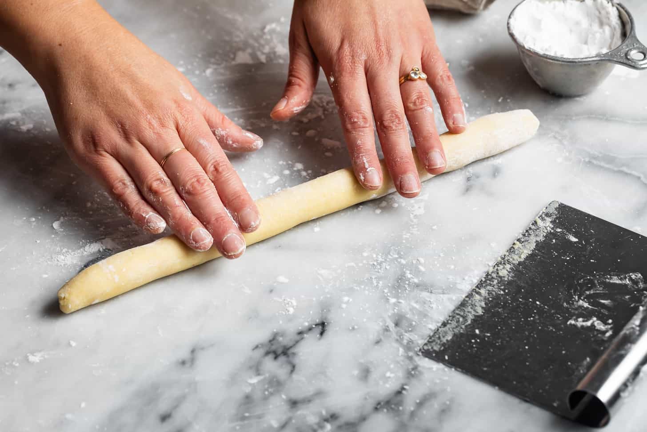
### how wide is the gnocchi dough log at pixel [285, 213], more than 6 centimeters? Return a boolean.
false

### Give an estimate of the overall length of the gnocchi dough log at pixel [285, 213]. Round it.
34 centimeters

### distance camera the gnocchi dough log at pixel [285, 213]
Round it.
63 centimeters

